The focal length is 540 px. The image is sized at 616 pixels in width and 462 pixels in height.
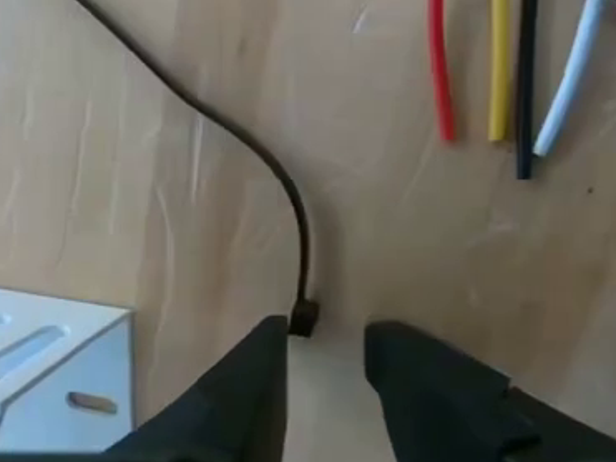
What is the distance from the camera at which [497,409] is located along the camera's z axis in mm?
66

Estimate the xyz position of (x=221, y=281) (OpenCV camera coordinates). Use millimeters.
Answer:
(-16, 10, 101)

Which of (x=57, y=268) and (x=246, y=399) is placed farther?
(x=57, y=268)

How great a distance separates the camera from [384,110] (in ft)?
0.283

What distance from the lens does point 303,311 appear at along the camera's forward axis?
0.320 ft

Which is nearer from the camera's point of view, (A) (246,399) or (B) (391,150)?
(A) (246,399)

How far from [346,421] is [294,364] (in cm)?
1.5

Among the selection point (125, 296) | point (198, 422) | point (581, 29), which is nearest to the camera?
point (198, 422)

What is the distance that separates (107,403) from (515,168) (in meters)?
0.095

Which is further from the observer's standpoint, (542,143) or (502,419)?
(542,143)

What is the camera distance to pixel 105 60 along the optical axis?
94mm

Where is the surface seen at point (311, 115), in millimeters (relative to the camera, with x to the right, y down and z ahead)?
(0, -19, 89)

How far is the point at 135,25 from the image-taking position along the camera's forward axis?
0.091 metres

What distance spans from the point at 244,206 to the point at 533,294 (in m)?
0.051

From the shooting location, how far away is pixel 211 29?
0.089 meters

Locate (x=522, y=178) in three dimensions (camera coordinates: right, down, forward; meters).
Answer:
(0.033, -0.008, 0.085)

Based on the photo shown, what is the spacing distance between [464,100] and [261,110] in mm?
32

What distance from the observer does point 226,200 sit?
0.096 metres

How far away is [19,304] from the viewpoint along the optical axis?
0.107 meters

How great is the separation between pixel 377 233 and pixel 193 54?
0.143 feet

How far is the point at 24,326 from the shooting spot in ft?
0.327

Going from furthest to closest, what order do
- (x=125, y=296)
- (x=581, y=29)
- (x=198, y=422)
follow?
1. (x=125, y=296)
2. (x=581, y=29)
3. (x=198, y=422)
